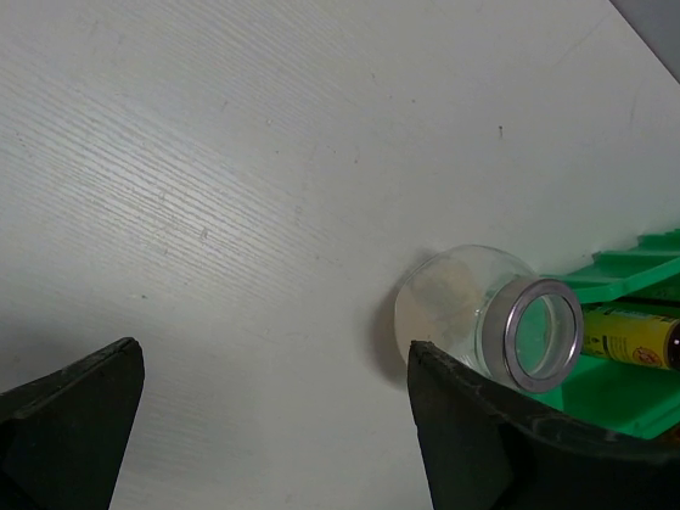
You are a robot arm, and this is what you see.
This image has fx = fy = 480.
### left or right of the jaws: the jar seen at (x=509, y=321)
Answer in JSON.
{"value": "right"}

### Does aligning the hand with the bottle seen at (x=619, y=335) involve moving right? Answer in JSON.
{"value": true}

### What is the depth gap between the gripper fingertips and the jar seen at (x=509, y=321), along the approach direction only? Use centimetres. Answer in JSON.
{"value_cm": 7.5}

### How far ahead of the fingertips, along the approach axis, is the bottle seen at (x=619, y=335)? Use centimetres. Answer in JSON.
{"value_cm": 12.6}

